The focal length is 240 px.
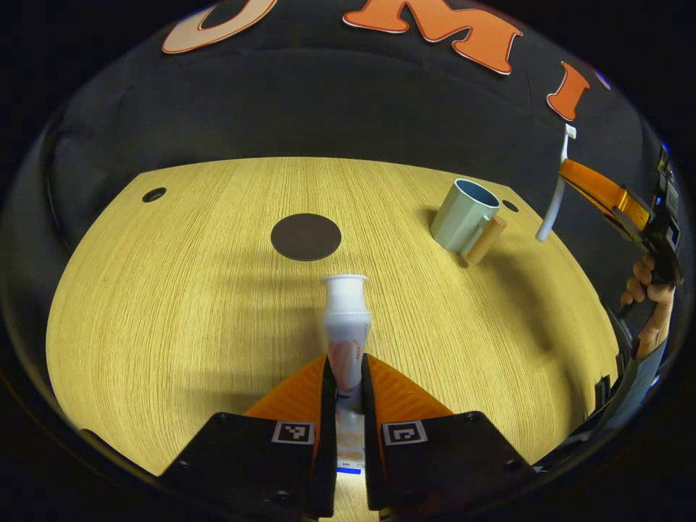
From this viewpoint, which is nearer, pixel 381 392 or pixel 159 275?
pixel 381 392

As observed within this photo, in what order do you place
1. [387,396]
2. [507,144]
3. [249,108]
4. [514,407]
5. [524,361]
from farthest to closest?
[507,144] > [249,108] > [524,361] > [514,407] > [387,396]

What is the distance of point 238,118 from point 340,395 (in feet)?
1.868

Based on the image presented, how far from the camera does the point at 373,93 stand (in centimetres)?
37.5

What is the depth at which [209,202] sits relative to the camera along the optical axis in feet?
1.147

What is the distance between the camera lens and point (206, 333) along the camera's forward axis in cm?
20.3

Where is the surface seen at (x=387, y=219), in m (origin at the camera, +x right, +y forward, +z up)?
(0.065, 0.373, 0.078)

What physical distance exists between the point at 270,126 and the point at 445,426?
1.924 ft

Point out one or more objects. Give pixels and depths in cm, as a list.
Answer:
- toothpaste (346, 329): 12.4 cm
- desktop (173, 305): 21.3 cm

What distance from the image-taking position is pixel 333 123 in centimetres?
44.0

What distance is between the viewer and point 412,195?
43.9 centimetres

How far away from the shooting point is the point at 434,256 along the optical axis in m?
0.331

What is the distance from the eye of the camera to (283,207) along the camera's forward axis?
356 millimetres

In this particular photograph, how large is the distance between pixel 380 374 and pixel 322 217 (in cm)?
27.6

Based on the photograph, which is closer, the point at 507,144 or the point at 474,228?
the point at 474,228

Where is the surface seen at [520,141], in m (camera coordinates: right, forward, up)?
(0.504, 0.447, 0.400)

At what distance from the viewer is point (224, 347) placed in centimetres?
19.7

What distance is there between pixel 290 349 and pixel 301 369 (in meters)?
0.089
